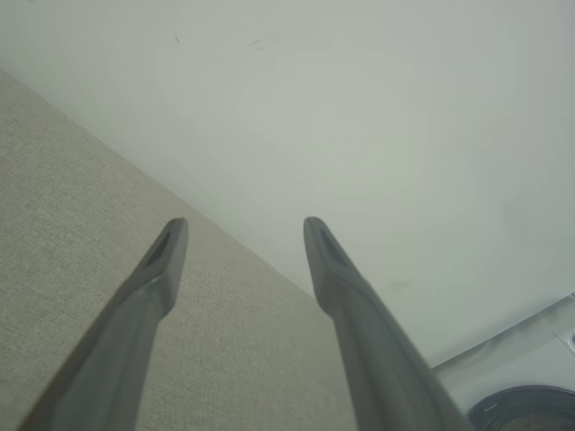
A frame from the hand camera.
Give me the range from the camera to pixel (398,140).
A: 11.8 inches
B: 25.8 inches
B: 25.8 inches

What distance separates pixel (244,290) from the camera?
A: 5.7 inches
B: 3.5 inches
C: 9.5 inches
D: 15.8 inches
D: 15.8 inches

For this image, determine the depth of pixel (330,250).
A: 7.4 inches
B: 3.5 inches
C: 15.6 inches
B: 3.5 inches

